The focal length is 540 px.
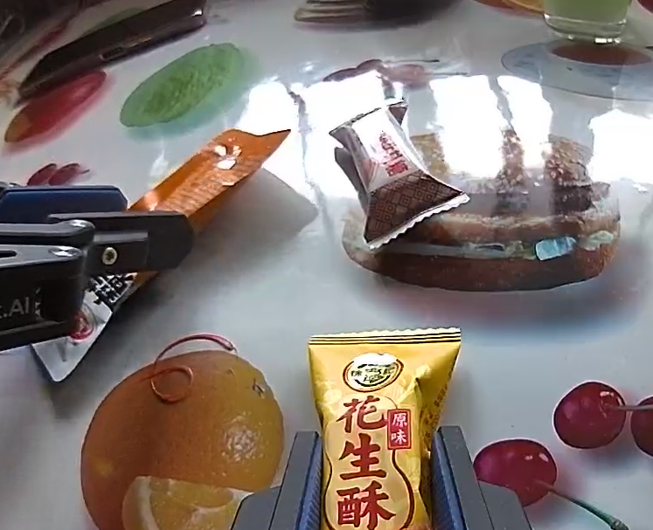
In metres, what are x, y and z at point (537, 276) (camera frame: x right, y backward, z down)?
(0.063, -0.152, 0.003)

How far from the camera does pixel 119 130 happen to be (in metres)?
0.276

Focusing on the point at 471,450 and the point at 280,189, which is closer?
the point at 471,450

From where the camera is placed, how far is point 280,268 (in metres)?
0.177

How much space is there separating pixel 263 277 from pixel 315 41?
17.9 cm

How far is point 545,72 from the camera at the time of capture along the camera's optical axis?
0.228 m

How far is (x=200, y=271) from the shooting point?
18.4 cm

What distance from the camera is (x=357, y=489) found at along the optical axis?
102mm

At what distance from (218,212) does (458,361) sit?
0.363 ft

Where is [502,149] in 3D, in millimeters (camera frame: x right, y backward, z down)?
(66, -194, -45)

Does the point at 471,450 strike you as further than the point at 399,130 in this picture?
No

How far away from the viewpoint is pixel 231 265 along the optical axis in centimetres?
18.3

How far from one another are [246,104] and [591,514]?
0.231 metres

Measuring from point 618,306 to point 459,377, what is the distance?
2.06 inches

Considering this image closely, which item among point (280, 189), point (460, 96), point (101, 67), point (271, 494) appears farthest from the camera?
point (101, 67)

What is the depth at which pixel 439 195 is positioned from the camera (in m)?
0.163

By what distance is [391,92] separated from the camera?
238mm

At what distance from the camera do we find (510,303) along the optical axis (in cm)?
14.8

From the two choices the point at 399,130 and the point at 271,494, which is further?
the point at 399,130

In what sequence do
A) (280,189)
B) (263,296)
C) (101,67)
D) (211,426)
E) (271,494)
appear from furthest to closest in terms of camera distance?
(101,67)
(280,189)
(263,296)
(211,426)
(271,494)

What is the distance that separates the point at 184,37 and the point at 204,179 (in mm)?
214

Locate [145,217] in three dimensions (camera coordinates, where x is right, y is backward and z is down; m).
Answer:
(-0.055, -0.158, -0.015)

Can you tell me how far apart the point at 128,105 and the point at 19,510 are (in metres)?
0.233
